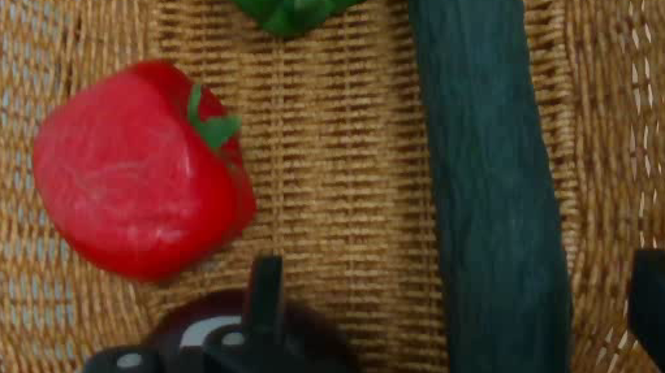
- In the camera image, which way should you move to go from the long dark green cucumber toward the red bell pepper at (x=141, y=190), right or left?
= left
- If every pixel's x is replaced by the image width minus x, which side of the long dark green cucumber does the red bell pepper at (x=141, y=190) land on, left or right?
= right
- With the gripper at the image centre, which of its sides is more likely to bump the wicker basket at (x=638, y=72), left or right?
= right
